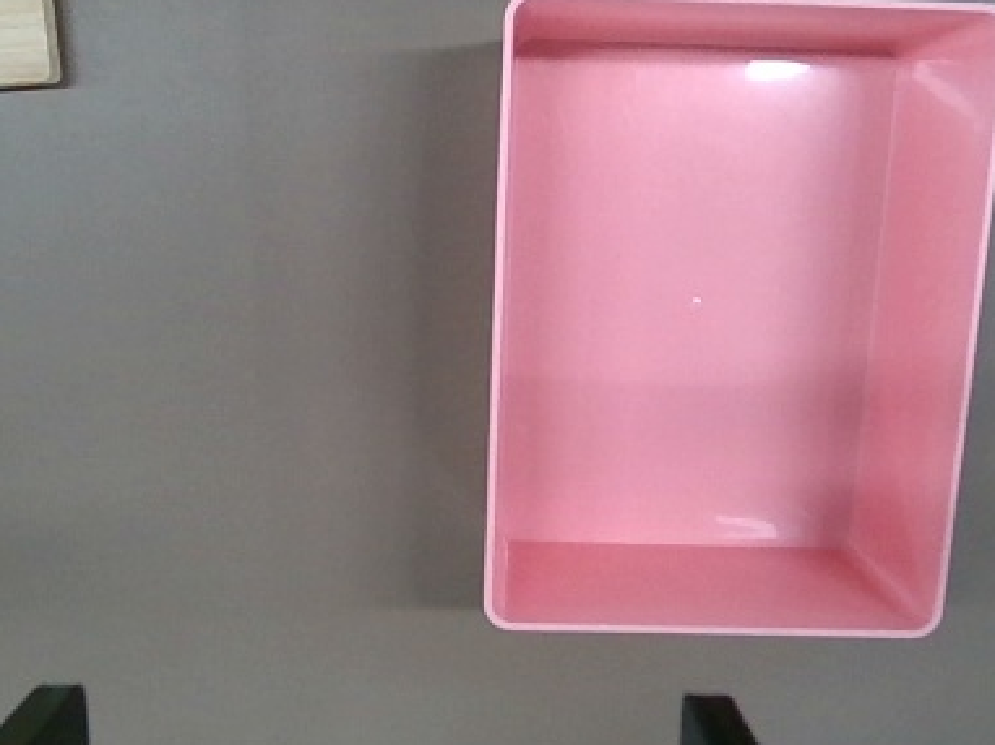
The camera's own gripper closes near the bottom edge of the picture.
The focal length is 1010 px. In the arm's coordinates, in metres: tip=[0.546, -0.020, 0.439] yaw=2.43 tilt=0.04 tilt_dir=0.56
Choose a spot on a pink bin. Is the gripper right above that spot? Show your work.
Pink bin: at (949, 316)
Where the gripper would land: (443, 332)
Offset right in the image ≈ 0.263 m
Offset up in the image ≈ 0.015 m
Image right, in the arm's axes = (cos(yaw), sin(yaw)) = (cos(2.43), sin(2.43)) = (-0.757, 0.653)
Image up, in the arm's axes = (-sin(yaw), cos(yaw)) = (-0.653, -0.757)
Move = offset right × image right + offset up × image up = 0.263 × (-0.757, 0.653) + 0.015 × (-0.653, -0.757) = (-0.209, 0.160) m
Target = tip + move = (0.546, -0.020) + (-0.209, 0.160) = (0.337, 0.140) m
Length of the move = √((-0.209)² + 0.160²) = 0.263 m
Lined up (within 0.02 m)? 0.263 ≥ 0.02, so no
